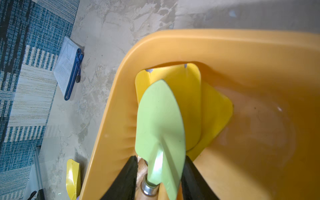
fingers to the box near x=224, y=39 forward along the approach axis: 0.8 centimetres.
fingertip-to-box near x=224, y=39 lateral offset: Right: 3.7 centimetres.
